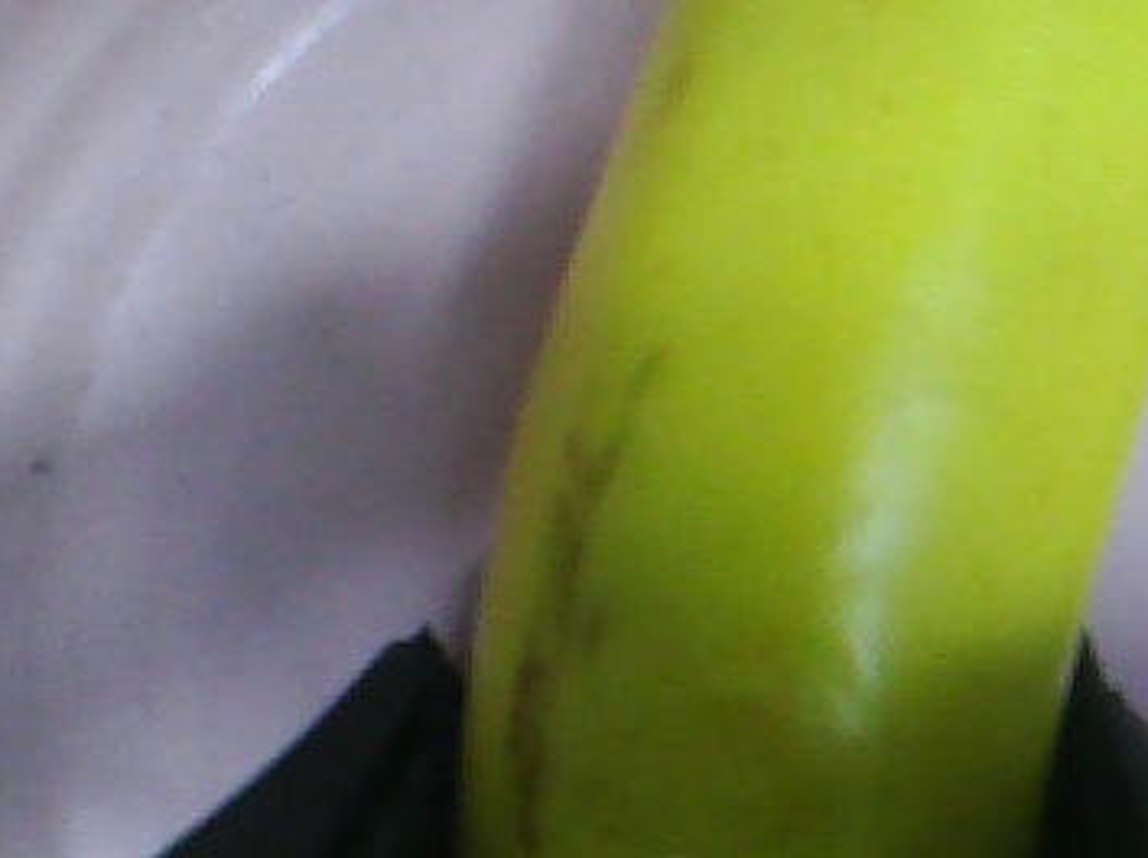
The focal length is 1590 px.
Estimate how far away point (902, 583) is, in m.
0.089
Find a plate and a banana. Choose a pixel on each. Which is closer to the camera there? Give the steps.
Plate: at (183, 56), depth ~ 11.5 cm
Banana: at (840, 394), depth ~ 8.8 cm
Depths: 8.8 < 11.5
Closer to the camera: banana
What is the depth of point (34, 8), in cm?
10.8
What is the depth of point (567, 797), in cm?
9.1
